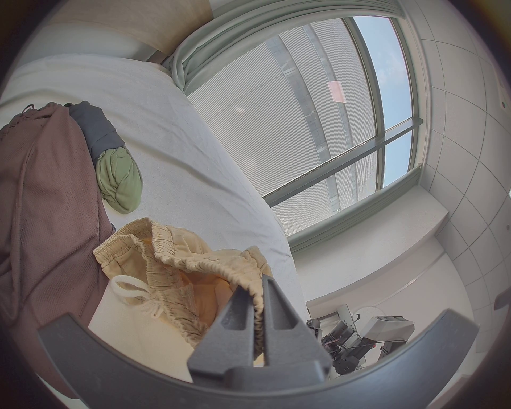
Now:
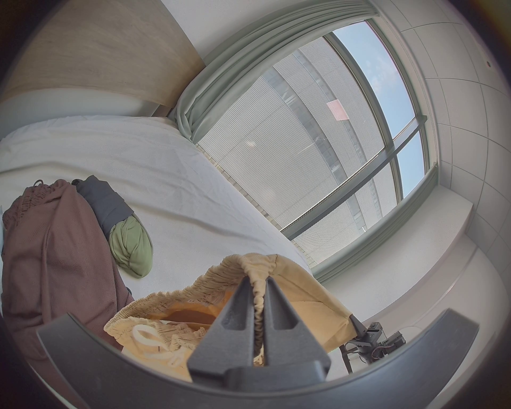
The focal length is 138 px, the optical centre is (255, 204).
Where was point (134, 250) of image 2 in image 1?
[123, 180]
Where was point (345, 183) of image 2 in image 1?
[327, 162]
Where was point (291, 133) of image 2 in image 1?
[285, 103]
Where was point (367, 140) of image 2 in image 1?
[356, 128]
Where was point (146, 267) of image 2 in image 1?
[134, 201]
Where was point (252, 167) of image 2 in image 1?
[241, 130]
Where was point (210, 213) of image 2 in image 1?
[198, 163]
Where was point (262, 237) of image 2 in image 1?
[243, 199]
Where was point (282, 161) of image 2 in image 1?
[272, 130]
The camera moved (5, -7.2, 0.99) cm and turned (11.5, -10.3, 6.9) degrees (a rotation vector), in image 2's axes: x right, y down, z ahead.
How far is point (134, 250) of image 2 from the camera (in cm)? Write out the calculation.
Same point in image 1: (123, 180)
Lens distortion: too large to triangulate
Estimated depth ≈ 22.1 cm
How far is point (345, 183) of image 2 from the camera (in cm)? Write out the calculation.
Same point in image 1: (327, 162)
Lens distortion: too large to triangulate
Estimated depth ≈ 134.4 cm
